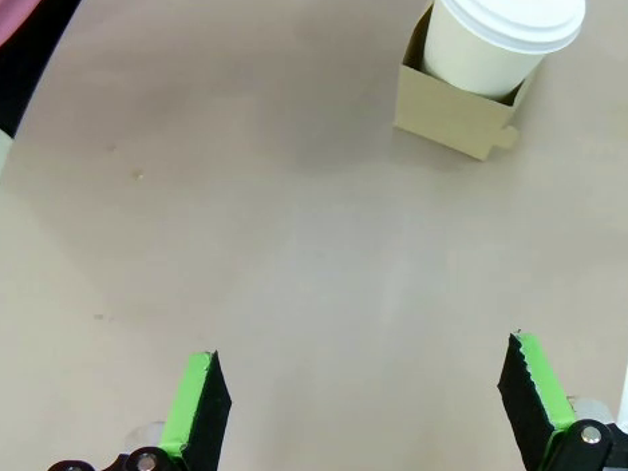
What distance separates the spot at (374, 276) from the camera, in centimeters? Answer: 36.9 cm from the camera.
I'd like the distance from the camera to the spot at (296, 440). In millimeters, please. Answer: Depth: 345 mm.
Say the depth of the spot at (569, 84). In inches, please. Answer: Somewhere near 15.4 in.
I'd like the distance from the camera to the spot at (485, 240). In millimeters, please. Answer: Looks like 366 mm.
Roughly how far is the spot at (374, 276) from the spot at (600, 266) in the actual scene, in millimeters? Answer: I get 189 mm.
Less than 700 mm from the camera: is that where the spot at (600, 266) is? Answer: yes
